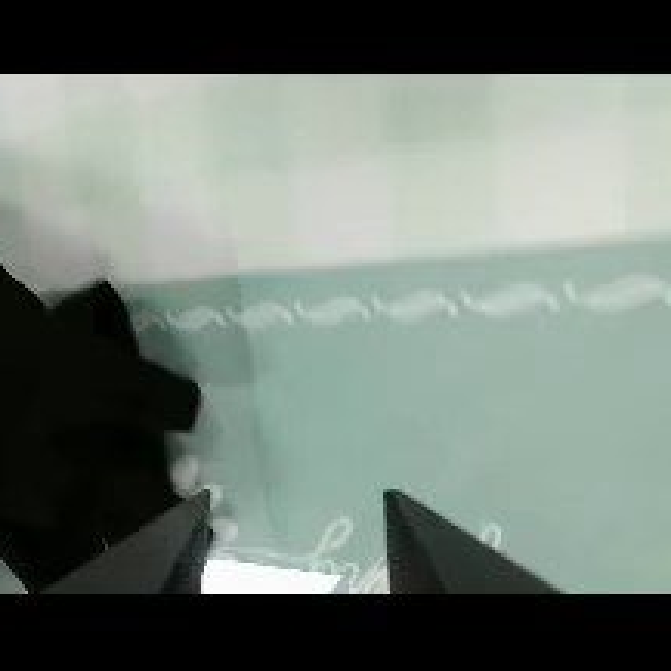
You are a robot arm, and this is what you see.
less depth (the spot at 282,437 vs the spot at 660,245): the spot at 660,245
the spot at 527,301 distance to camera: 259 mm
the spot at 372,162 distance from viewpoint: 278 mm
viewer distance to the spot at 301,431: 319 mm
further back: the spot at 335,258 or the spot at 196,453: the spot at 196,453
